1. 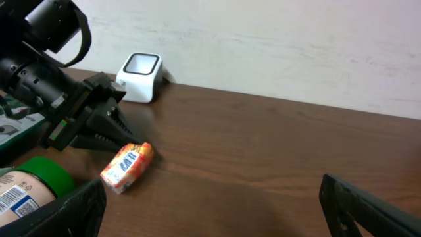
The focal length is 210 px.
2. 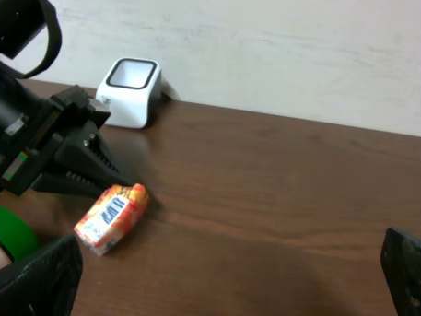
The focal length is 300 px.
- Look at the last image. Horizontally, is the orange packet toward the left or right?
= left
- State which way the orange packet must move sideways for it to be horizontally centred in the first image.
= right
